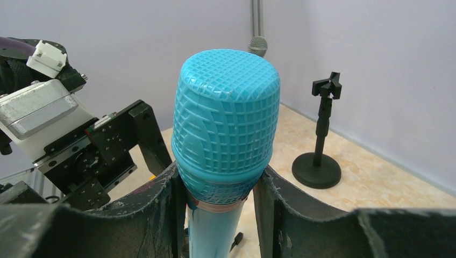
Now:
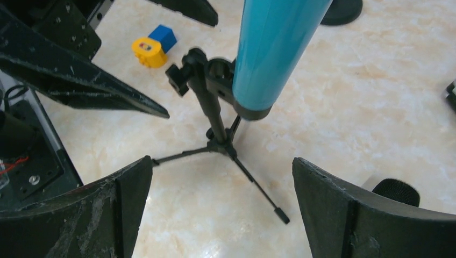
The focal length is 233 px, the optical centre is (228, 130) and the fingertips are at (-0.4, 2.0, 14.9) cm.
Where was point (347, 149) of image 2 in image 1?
out of view
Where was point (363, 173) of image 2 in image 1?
out of view
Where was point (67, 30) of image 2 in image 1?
[87, 196]
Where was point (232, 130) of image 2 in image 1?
out of view
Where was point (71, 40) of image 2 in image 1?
[86, 202]
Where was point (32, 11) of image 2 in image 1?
[70, 185]
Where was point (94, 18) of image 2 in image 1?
[111, 185]
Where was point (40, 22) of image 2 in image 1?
[70, 194]
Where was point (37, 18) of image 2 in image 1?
[71, 190]
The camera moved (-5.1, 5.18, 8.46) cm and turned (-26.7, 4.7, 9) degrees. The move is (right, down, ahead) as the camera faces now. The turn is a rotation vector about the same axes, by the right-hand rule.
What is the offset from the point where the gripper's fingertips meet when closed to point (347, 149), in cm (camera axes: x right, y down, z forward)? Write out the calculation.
Match in image 1: out of view, so can't triangulate
Depth by eye ~ 32.0 cm
Right of the camera ~ 16.5 cm
Down from the camera ~ 2.6 cm
Offset = (right, down, depth) - fingertips = (16.5, 2.6, 32.0) - (-0.4, 2.0, 14.9) = (16.9, 0.6, 17.1) cm
Between the fingers? no
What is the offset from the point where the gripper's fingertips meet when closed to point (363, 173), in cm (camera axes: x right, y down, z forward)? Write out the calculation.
Match in image 1: out of view, so can't triangulate
Depth by eye ~ 30.3 cm
Right of the camera ~ 17.7 cm
Down from the camera ~ 5.7 cm
Offset = (right, down, depth) - fingertips = (17.7, 5.7, 30.3) - (-0.4, 2.0, 14.9) = (18.1, 3.7, 15.4) cm
Between the fingers? no
